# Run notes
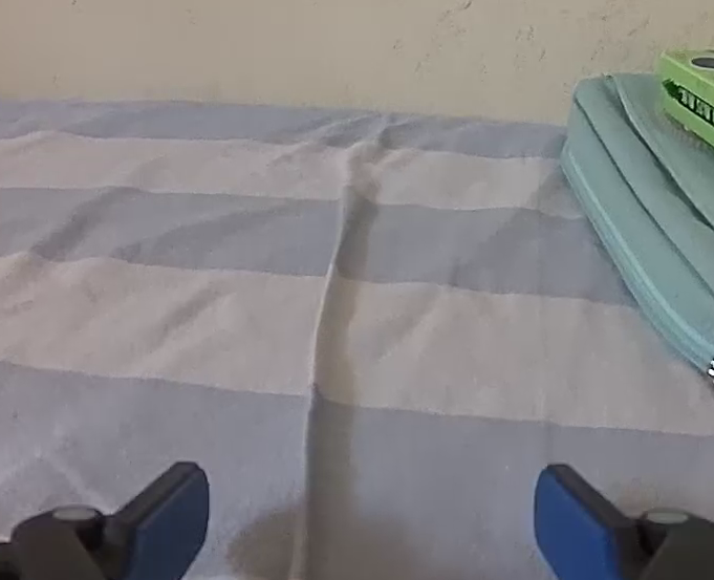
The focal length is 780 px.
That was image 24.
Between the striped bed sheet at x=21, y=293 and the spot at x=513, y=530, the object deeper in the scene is the striped bed sheet at x=21, y=293.
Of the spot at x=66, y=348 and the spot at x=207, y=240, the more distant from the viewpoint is the spot at x=207, y=240.
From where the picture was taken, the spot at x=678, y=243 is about 232 mm away.
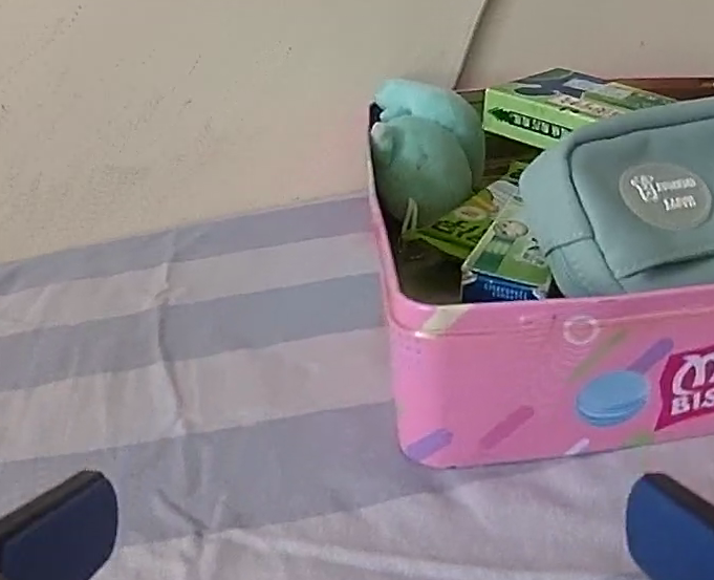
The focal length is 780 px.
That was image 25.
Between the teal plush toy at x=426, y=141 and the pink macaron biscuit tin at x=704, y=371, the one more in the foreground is the pink macaron biscuit tin.
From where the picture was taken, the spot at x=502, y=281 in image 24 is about 257 mm away.
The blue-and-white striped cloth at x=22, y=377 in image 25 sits 387 mm from the camera.
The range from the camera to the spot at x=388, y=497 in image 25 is 292 mm.
